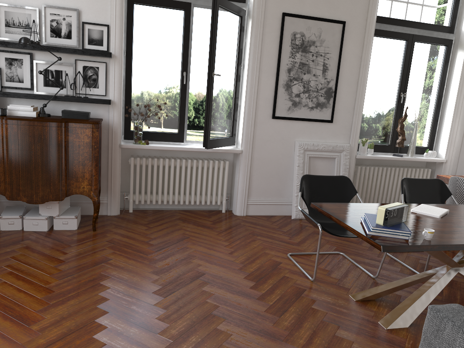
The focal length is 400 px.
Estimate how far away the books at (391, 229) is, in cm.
279.9
